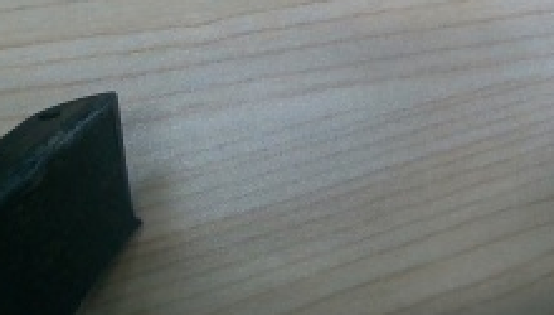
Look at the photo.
Q: Which is closer to the camera if you compare the spot at (x=41, y=197) and the spot at (x=283, y=84)?
A: the spot at (x=41, y=197)
Q: Which is closer to the camera if you compare the spot at (x=23, y=202) and the spot at (x=313, y=132)?
A: the spot at (x=23, y=202)
Q: Which is closer to the camera if you compare the spot at (x=51, y=119) and the spot at (x=3, y=13)?
A: the spot at (x=51, y=119)
Q: Looking at this photo, what's the depth of the spot at (x=81, y=107)?
A: 8.0 cm
